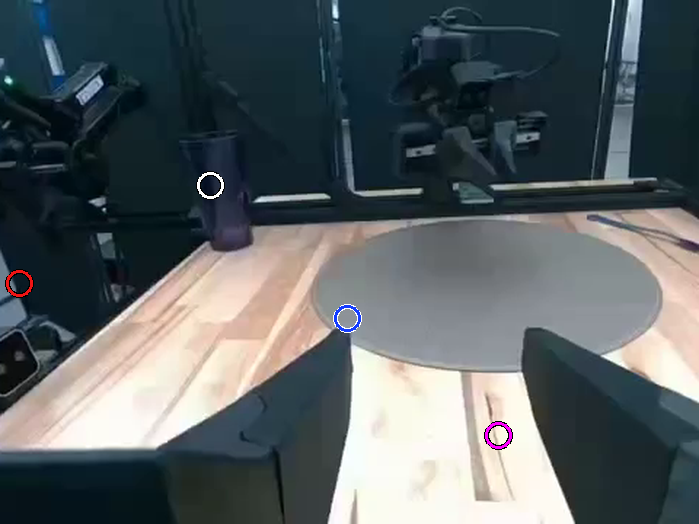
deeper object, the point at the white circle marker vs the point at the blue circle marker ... point at the white circle marker
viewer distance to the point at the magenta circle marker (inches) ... 12.0
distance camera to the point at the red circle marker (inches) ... 87.8
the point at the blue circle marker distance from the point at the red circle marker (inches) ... 90.0
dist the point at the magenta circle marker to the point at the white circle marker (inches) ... 19.7
